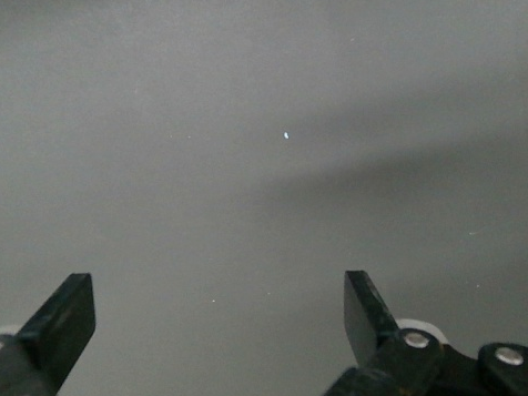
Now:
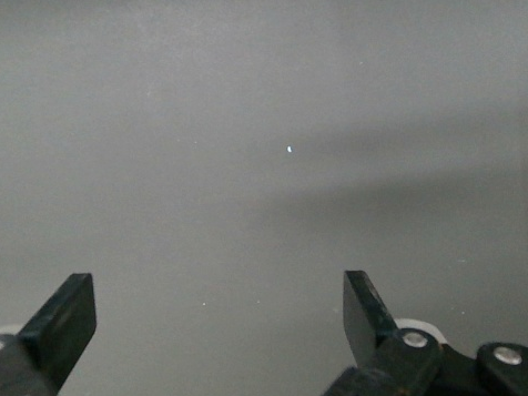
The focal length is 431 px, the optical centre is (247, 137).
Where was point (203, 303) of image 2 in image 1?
[212, 300]
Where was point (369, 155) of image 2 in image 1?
[369, 134]
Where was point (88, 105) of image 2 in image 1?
[74, 109]
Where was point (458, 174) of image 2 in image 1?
[462, 145]
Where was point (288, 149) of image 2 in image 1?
[285, 135]
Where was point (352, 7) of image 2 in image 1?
out of view
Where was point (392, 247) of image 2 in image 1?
[400, 226]
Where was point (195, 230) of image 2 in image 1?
[197, 226]
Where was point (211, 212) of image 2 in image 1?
[211, 207]
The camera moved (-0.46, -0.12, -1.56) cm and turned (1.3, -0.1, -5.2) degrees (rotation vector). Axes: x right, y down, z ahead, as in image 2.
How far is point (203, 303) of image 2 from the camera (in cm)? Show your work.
Same point in image 1: (212, 300)
Lens distortion: small
Corrected for the turn = (212, 300) rotated by (-1.3, 0.1, 5.2) degrees = (197, 307)
Disparity in x = 197 - 203 = -6 px, too small to triangulate
Depth ≈ 52.5 cm
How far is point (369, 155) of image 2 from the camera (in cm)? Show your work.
Same point in image 1: (369, 134)
Lens distortion: small
Corrected for the turn = (369, 134) rotated by (-1.3, 0.1, 5.2) degrees = (369, 155)
Disparity in x = 369 - 369 = 0 px, too small to triangulate
Depth ≈ 47.9 cm
